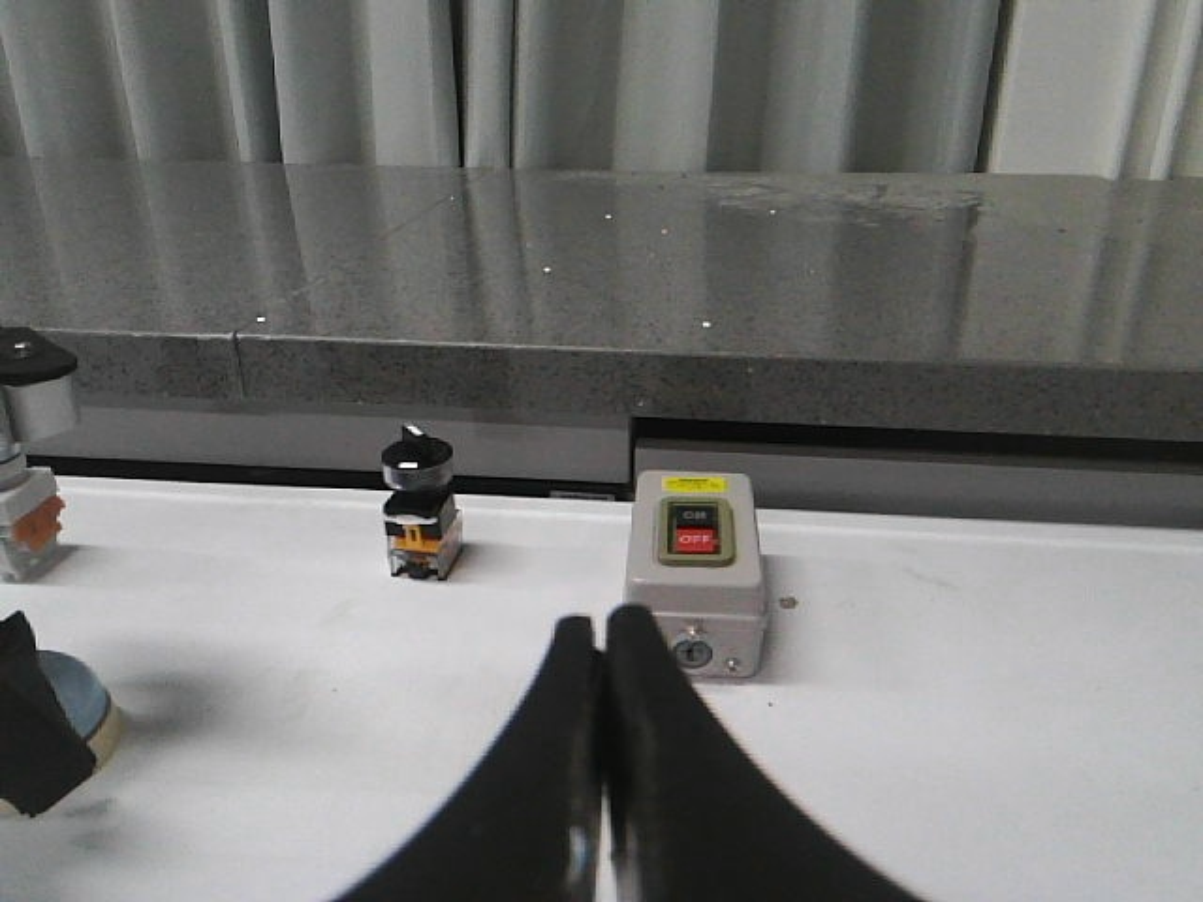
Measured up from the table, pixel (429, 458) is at 64 mm.
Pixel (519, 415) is 51 mm above the table.
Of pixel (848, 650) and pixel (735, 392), pixel (848, 650) is lower.
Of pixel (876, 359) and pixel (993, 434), pixel (876, 359) is higher.
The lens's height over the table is 264 mm.
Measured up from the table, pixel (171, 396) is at 56 mm.
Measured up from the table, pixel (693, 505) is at 52 mm.
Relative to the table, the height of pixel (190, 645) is 0 mm.
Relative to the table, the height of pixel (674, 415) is 59 mm.
